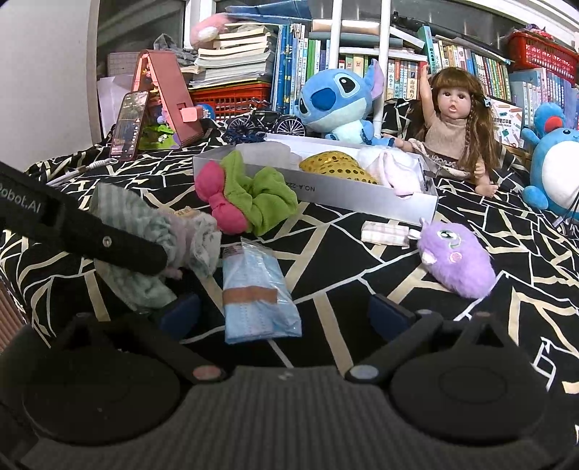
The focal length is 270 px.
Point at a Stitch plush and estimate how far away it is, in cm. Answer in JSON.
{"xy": [334, 103], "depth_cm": 43.9}
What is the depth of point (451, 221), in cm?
27.3
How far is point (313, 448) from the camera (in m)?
0.038
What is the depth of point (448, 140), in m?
0.423
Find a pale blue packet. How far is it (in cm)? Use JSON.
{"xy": [264, 312], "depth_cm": 14.3}
